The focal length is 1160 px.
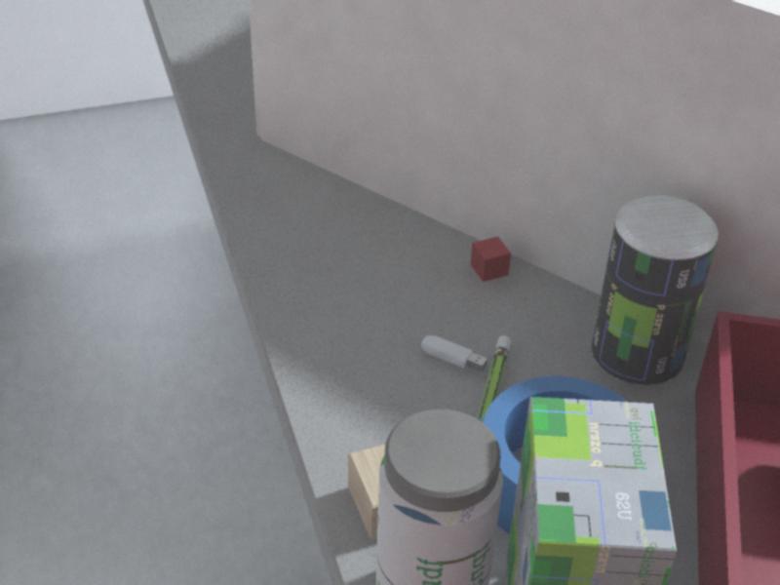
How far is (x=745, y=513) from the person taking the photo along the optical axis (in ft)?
2.386

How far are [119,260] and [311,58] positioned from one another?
1.223 meters

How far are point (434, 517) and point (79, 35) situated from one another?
197.5cm

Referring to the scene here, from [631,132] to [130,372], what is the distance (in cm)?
125.0

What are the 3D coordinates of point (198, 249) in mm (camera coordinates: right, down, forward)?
(-347, -79, 2109)

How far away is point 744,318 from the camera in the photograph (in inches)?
29.78

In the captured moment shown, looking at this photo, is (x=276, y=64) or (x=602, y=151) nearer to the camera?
(x=602, y=151)

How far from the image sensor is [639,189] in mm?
810

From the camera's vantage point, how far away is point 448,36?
0.840m

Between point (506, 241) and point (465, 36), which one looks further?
point (506, 241)

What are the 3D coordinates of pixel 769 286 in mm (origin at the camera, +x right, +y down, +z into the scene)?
(256, -4, 787)

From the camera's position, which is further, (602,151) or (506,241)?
(506,241)

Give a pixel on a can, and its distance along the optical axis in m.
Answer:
(652,289), 0.751 m

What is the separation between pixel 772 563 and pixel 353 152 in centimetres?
46.6

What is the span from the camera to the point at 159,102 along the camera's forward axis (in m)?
2.474

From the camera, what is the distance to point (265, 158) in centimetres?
101.0

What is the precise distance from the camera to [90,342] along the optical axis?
1.920 metres

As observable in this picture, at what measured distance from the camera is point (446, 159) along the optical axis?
90.7 cm

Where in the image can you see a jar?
(438,501)
